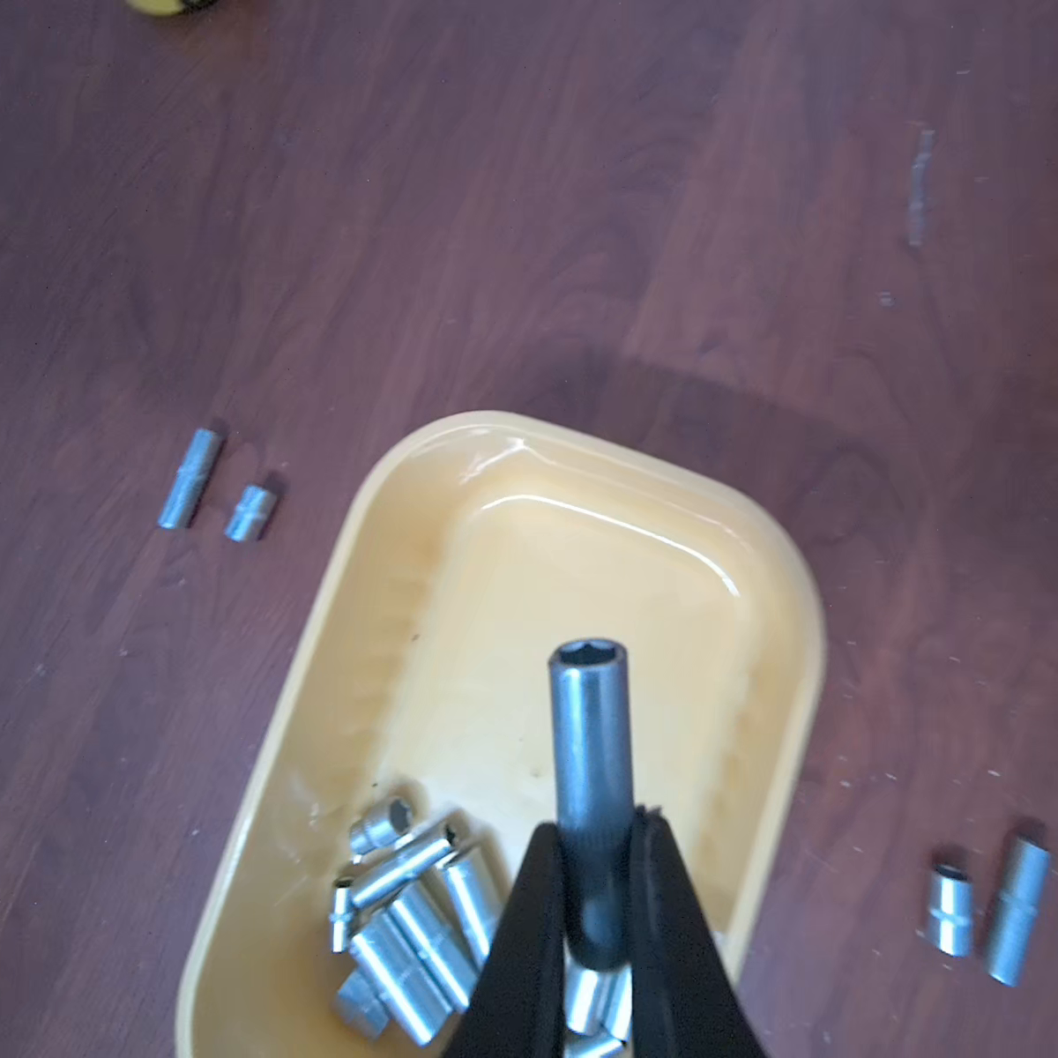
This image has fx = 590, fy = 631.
Input: When passing the short socket at [380, 828] over to the long socket at [585, 666], does the object travel rightward in the photo?
Output: yes
Input: Suppose the short socket at [380, 828] and the long socket at [585, 666] were aligned directly in front of the lens, one behind the other. Which would hide the other, the long socket at [585, 666] or the short socket at [380, 828]?
Output: the long socket
Input: If the arm is centered on the long socket at [585, 666] and needs to be centered on the short socket at [380, 828], does it move left or right in the camera view?
Output: left
Input: Ranking the objects by how close they appear to the image's bottom edge, closest first, does the long socket at [585, 666] rank above the short socket at [380, 828]?
Output: no
